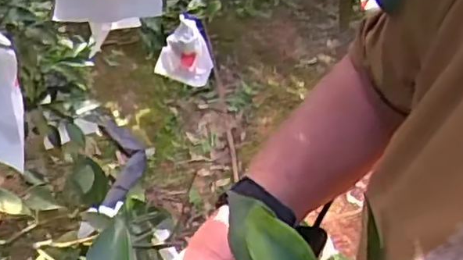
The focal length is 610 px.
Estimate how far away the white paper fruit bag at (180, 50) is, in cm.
144.2
